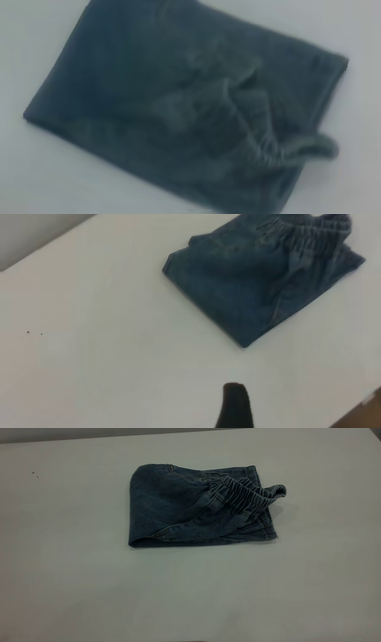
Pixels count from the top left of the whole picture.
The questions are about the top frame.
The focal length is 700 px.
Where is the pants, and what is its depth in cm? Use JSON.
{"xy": [180, 90], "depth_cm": 65.8}
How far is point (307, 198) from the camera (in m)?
0.632
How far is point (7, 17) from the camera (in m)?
0.811
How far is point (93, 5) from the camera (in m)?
0.773
